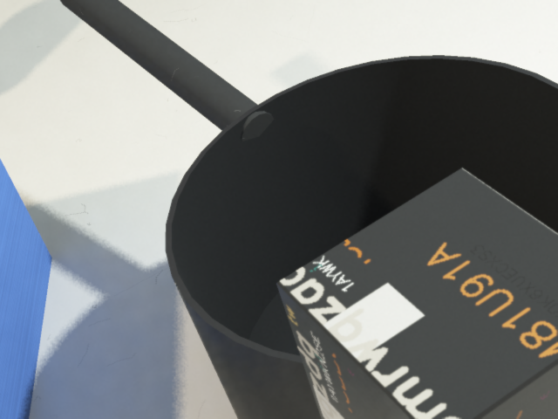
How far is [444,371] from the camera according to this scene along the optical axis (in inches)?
9.98

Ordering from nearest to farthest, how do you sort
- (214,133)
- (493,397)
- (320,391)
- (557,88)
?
1. (493,397)
2. (320,391)
3. (557,88)
4. (214,133)

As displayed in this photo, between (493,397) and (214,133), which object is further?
(214,133)

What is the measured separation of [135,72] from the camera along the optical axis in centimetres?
80.3

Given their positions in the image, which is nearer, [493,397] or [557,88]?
[493,397]

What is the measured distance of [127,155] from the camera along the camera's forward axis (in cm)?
72.4

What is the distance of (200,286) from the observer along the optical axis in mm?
504

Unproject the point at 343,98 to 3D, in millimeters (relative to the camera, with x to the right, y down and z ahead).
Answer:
(34, -58, 544)

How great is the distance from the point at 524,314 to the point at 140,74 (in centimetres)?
57.7

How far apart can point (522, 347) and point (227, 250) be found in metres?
0.30

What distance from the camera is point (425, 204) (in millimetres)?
299

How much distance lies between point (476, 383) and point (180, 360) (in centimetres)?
33.9

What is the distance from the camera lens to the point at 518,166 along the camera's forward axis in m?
0.54

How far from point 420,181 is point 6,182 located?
0.24 meters

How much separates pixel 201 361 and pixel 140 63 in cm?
16.6

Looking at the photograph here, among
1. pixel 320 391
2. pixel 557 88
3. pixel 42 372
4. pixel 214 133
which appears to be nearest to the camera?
pixel 320 391

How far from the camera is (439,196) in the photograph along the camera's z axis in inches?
11.81

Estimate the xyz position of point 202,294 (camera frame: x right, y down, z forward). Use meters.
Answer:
(-0.037, 0.041, 0.504)

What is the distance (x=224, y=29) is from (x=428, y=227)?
0.55 meters

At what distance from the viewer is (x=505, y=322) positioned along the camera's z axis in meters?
0.26

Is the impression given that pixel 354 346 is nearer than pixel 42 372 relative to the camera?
Yes

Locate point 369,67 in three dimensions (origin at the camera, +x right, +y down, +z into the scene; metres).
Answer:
(0.046, -0.072, 0.534)

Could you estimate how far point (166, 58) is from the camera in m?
0.56
